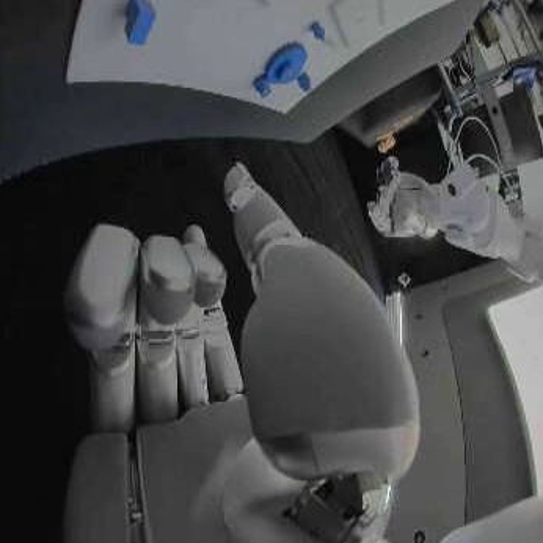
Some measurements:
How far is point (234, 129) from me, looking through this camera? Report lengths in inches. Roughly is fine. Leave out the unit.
14
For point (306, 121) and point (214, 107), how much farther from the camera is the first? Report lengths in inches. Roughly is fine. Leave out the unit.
10
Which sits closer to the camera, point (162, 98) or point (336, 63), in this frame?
point (162, 98)
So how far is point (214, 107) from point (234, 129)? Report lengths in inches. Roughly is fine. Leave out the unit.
4
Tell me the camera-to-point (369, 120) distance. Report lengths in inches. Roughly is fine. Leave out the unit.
43
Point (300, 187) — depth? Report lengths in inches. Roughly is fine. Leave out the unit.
48
